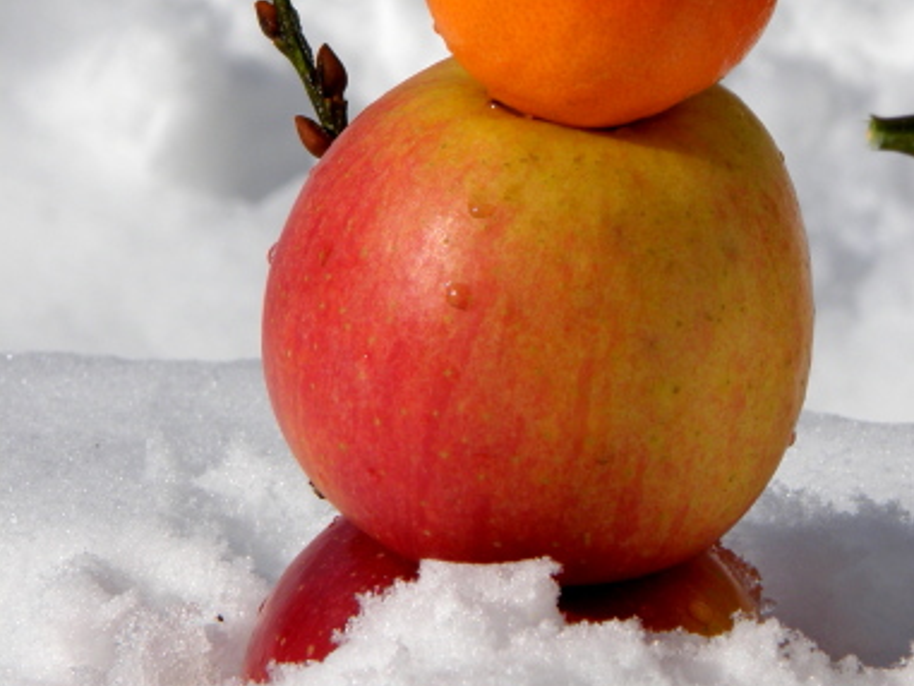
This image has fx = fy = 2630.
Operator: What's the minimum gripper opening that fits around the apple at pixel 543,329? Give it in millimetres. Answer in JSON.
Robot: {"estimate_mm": 79}
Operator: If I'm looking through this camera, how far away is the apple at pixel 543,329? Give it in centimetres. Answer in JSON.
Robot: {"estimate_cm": 37.4}
